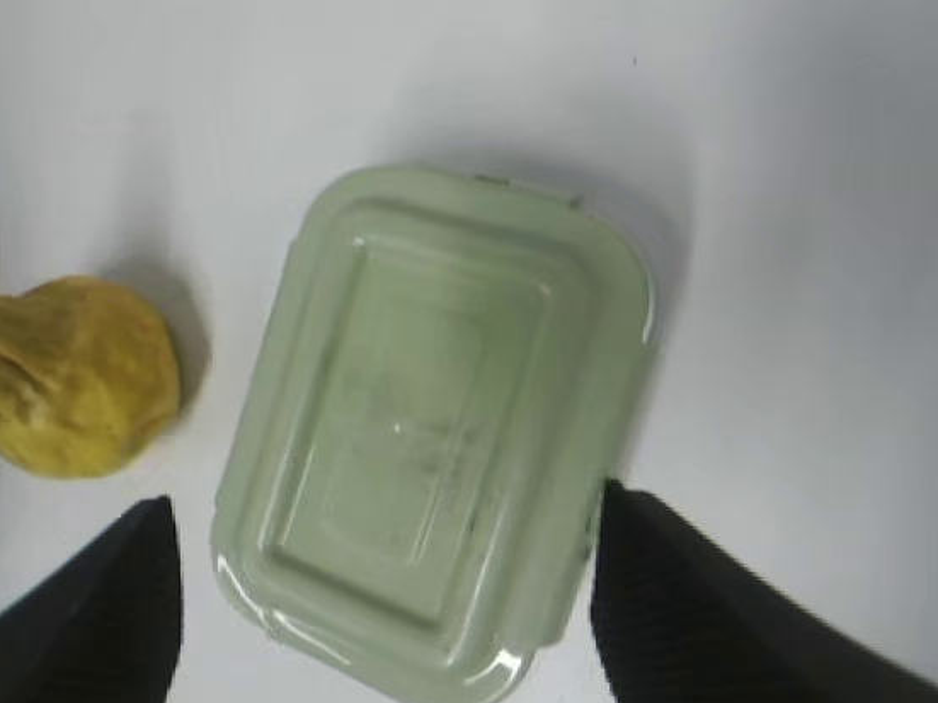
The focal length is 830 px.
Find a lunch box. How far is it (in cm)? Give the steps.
Position in the image: (428, 426)
Edge pixels: (351, 676), (511, 183)
Span in the image = √((511 - 351)² + (676 - 183)²) = 518 px
Actual span ≈ 13.7 cm
Depth = focal length · actual span / span in the image = 830 · 13.7 / 518 = 22.0 cm
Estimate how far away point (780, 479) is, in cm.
23.9
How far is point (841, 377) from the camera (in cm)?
23.4
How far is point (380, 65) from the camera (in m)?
0.287
